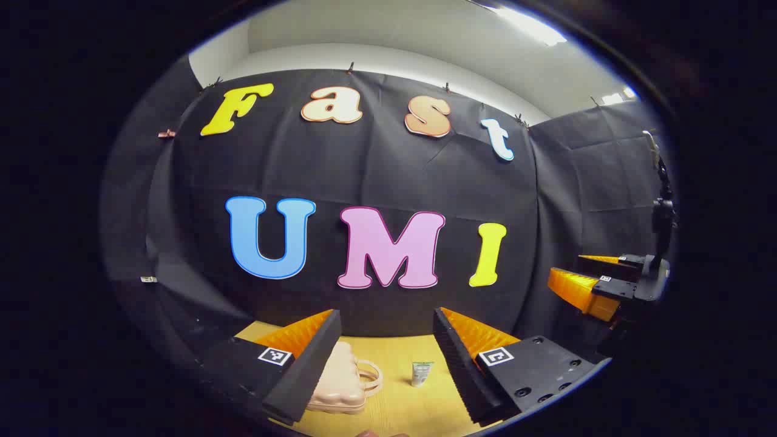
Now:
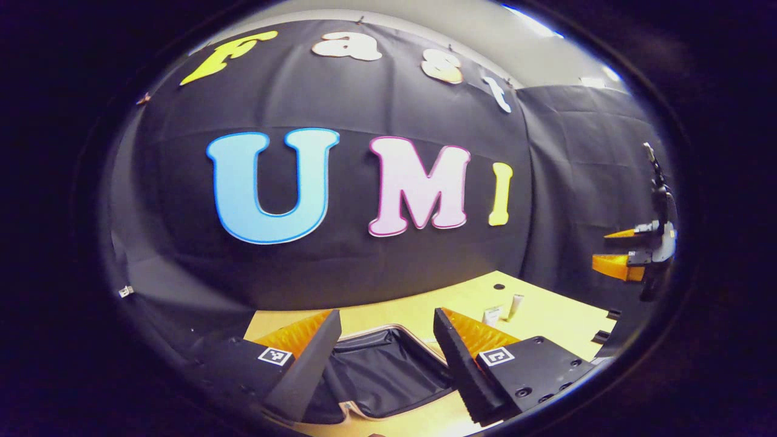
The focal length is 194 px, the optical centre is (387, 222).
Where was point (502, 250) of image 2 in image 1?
[482, 306]
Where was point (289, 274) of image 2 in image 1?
[278, 301]
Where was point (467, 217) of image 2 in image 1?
[439, 279]
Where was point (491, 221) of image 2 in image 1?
[473, 282]
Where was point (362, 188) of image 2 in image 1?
[334, 249]
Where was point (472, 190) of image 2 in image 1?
[448, 253]
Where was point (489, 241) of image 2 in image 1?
[465, 298]
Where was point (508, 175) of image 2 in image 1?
[499, 235]
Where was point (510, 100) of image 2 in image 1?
[517, 143]
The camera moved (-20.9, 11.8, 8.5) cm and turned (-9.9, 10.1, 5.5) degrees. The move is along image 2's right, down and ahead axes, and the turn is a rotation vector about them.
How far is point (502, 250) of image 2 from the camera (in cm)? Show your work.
In image 1: (482, 306)
Lens distortion: too large to triangulate
Estimated depth ≈ 79.1 cm
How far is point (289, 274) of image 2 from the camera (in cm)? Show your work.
In image 1: (278, 301)
Lens distortion: too large to triangulate
Estimated depth ≈ 48.5 cm
